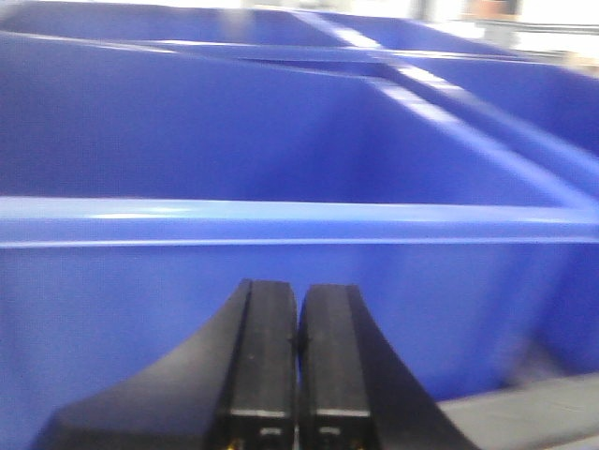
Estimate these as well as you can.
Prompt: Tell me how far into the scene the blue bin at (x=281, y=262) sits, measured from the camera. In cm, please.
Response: About 22.8 cm.

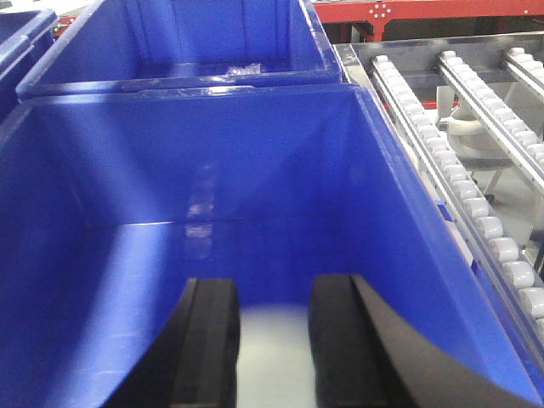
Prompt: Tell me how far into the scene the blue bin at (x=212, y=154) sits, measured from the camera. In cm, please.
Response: About 47.3 cm.

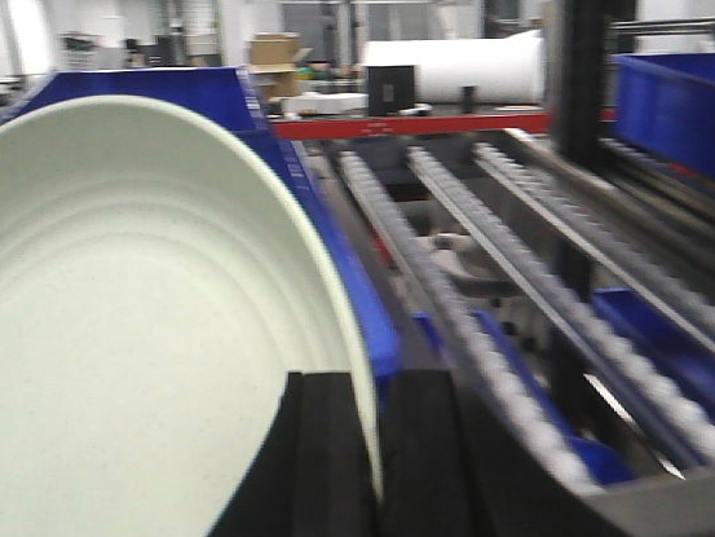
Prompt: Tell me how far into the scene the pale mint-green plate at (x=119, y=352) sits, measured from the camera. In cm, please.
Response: About 18.9 cm.

